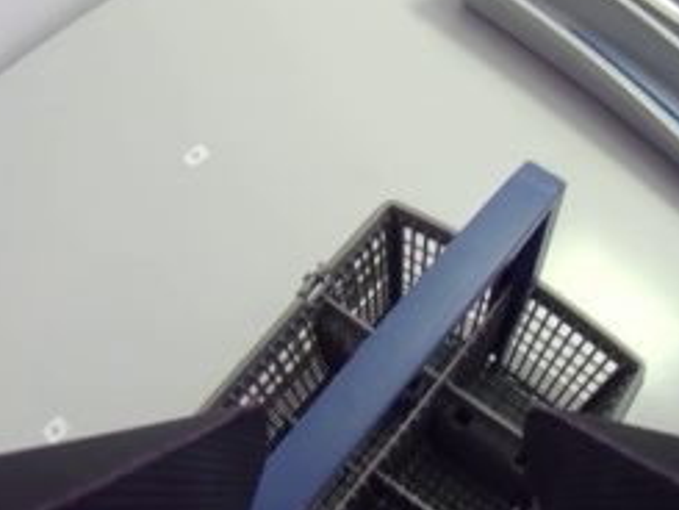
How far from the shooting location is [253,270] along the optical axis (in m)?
0.433

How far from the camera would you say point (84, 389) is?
40.1cm

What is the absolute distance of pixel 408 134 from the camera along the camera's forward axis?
0.479 metres

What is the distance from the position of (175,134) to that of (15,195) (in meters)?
0.152

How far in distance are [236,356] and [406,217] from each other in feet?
0.532

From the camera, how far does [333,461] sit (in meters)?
0.156

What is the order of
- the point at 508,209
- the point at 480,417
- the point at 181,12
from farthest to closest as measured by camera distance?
the point at 181,12 → the point at 480,417 → the point at 508,209

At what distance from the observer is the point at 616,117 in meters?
0.472

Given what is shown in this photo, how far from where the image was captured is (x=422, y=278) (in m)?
0.180

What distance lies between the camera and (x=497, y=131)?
47.3cm

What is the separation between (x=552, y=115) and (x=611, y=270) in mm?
143

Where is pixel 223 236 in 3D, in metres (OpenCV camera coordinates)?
(-0.084, -0.013, 0.448)

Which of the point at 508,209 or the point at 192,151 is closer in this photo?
the point at 508,209

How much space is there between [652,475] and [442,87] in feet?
1.531

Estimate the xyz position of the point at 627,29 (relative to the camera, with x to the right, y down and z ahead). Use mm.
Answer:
(246, -198, 479)

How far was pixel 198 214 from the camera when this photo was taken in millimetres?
459

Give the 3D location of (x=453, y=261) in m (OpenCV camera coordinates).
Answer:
(0.033, 0.002, 0.183)

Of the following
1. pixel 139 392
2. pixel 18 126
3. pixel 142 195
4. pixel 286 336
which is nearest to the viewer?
pixel 286 336

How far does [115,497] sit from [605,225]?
42.3 centimetres

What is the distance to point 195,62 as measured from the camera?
540mm

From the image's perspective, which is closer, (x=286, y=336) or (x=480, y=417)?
(x=480, y=417)

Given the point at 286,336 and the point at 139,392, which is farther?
the point at 139,392

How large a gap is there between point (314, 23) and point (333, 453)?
18.66 inches
